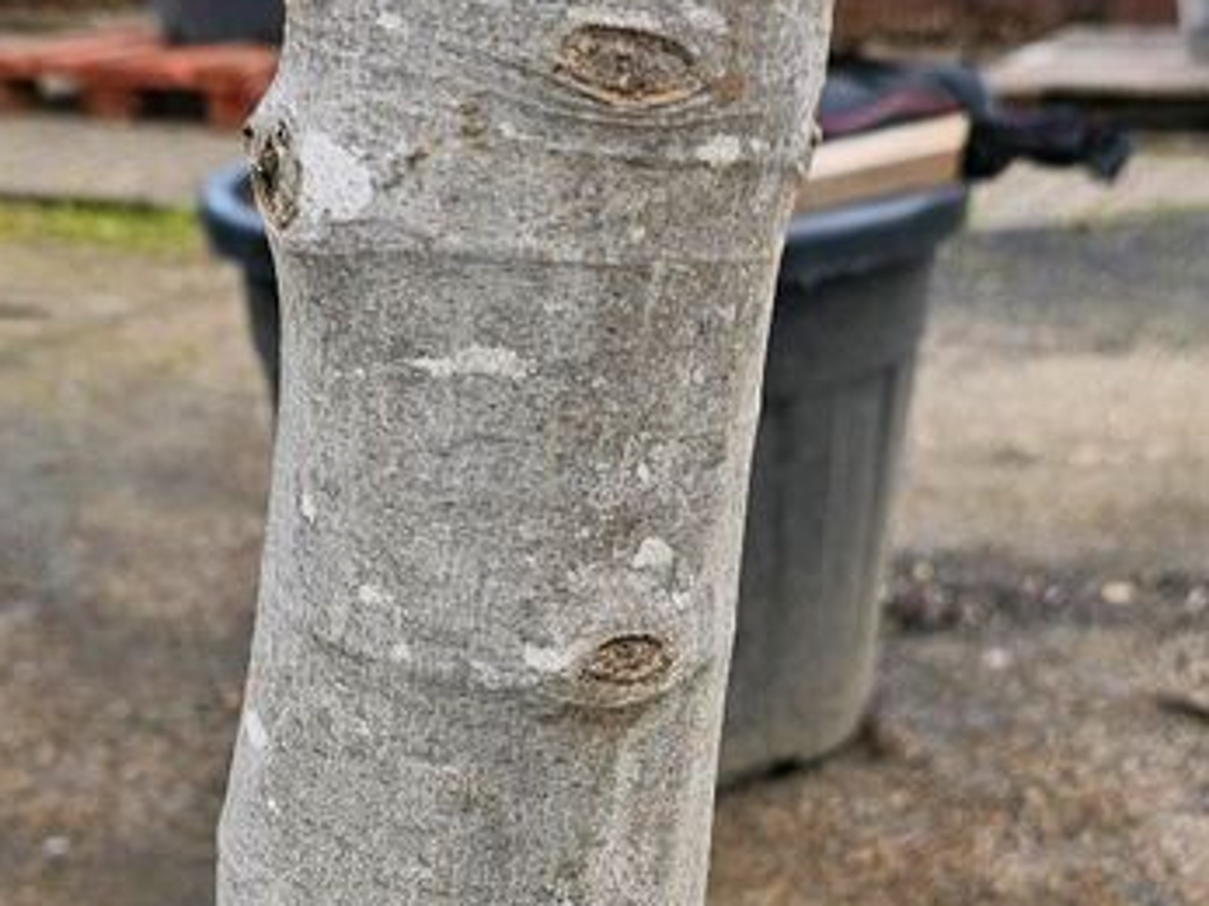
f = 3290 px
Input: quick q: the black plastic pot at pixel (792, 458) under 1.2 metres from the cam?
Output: no
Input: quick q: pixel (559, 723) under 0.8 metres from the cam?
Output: no
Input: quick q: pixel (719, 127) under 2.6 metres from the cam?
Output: yes
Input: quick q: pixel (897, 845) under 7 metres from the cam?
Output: yes
